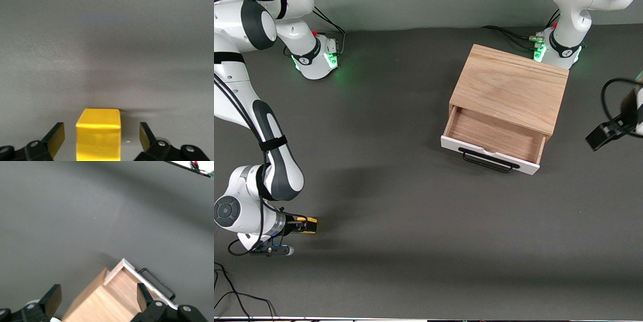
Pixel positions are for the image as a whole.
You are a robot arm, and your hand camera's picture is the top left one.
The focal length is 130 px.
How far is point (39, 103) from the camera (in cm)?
18.7
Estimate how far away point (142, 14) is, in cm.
16.4
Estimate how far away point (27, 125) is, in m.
0.193
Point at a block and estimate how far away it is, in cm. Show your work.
Position in the image: (98, 134)
Edges: (76, 134), (120, 134)
Size in the image = 120 - 76 = 44 px
Physical size ~ 4.8 cm
Distance from the camera = focal length * physical size / size in the image = 130 * 4.8 / 44 = 14.2 cm
